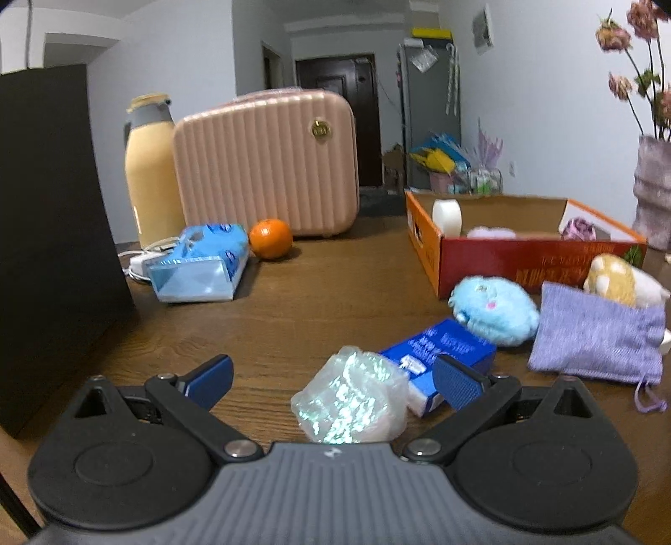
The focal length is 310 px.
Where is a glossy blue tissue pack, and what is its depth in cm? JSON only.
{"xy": [209, 247], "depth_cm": 35.4}
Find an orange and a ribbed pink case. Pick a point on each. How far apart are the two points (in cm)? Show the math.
Orange: at (271, 238), depth ≈ 43.7 cm
Ribbed pink case: at (269, 164), depth ≈ 45.8 cm
Gap in the image plane ≈ 12.2 cm
Depth gap = 45.8 - 43.7 = 2.1 cm
Straight-line distance = sqrt(gap in the image plane^2 + depth gap^2) = sqrt(12.2^2 + 2.1^2) = 12.4 cm
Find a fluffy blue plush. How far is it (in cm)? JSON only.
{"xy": [495, 310], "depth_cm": 23.5}
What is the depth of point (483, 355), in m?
0.202
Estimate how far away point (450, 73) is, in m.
2.379
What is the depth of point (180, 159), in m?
0.458
